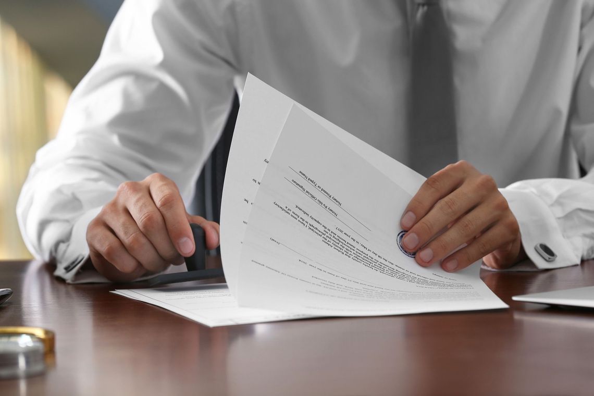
What depth does the camera see the white paper document @ (313,229) at?
A. 578mm B. 269mm
A
